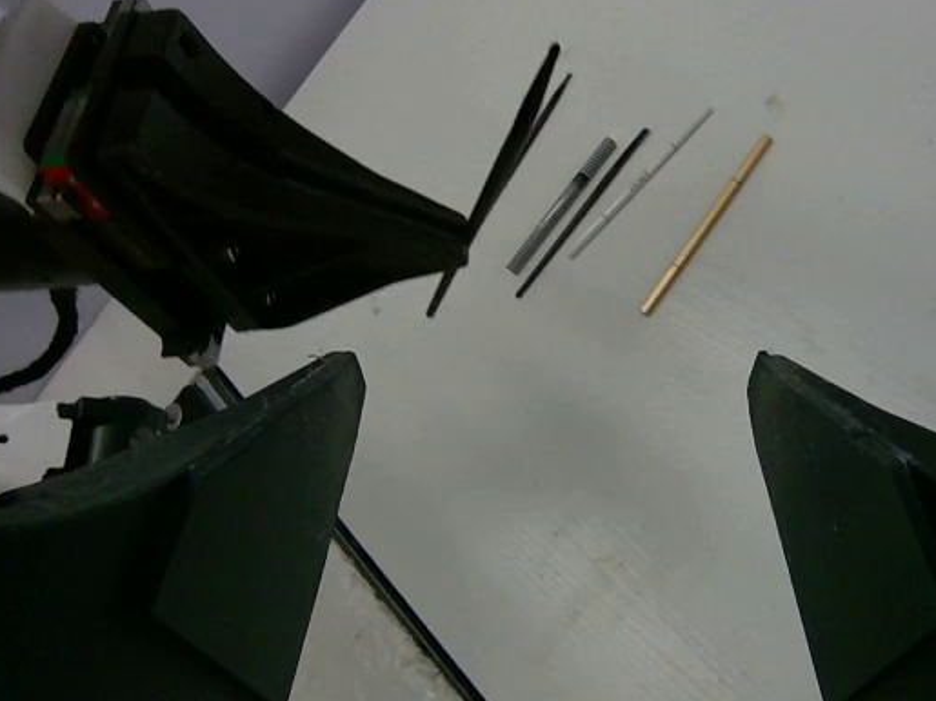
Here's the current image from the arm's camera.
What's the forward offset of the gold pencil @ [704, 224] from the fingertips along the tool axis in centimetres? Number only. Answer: 26.7
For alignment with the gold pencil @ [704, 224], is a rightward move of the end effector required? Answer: yes
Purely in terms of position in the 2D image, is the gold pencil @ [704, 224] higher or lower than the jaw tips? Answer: higher
